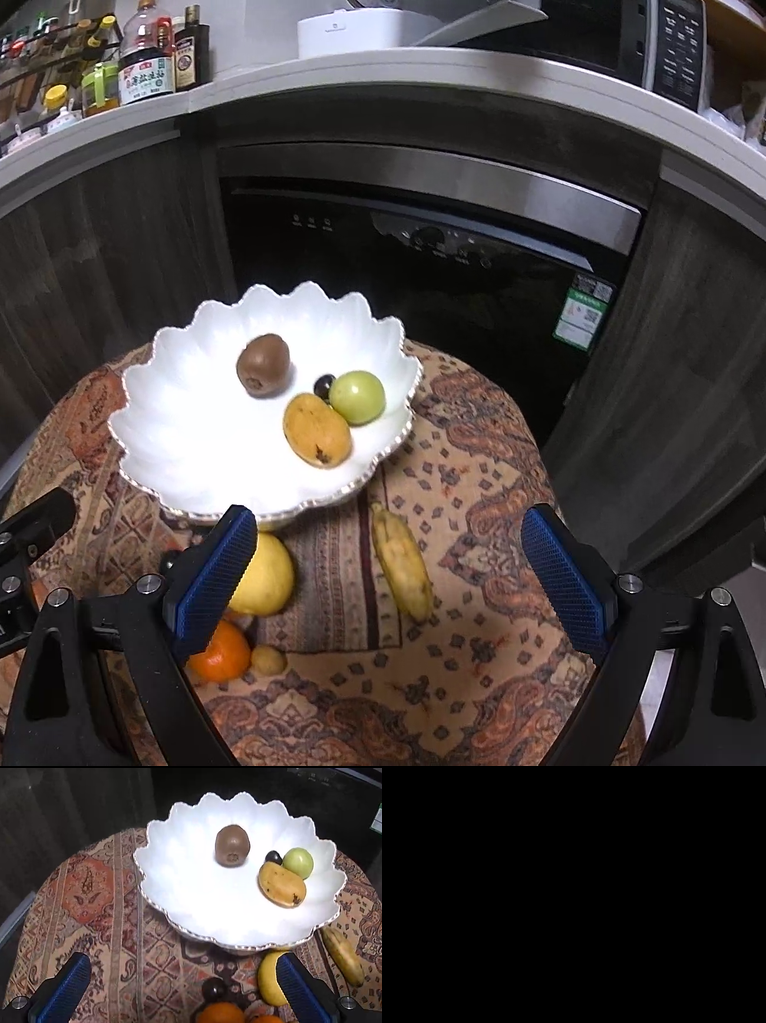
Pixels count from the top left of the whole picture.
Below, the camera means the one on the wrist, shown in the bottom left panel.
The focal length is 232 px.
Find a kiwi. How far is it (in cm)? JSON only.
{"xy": [232, 846], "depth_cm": 32.0}
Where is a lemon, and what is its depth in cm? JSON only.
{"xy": [267, 982], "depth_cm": 21.1}
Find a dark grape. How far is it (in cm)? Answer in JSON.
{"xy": [273, 857], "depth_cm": 33.0}
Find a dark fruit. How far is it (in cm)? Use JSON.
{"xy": [214, 988], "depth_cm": 22.9}
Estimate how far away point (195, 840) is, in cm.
37.4
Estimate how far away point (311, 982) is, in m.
0.079
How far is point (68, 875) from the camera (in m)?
0.372
